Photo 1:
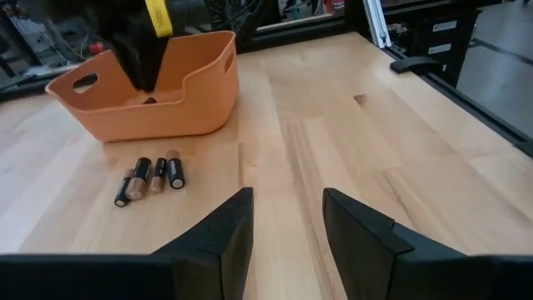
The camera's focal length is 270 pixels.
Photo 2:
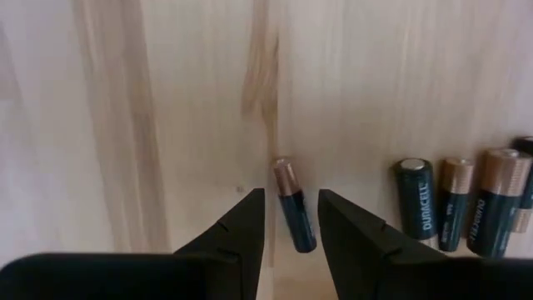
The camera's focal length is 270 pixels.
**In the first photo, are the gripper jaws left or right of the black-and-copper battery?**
right

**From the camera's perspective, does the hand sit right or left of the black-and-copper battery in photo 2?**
left

